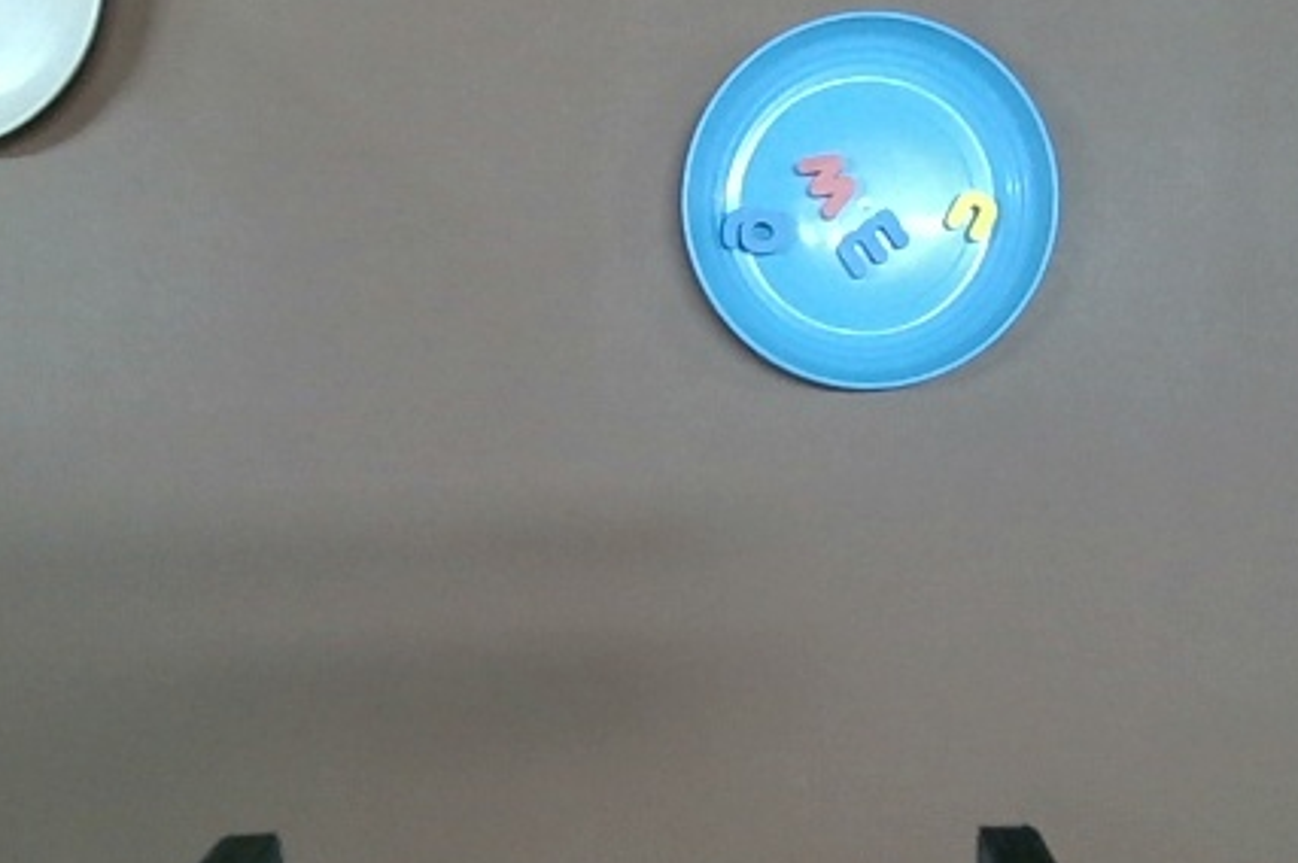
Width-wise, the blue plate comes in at 7.7 in.
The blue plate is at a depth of 25.0 in.
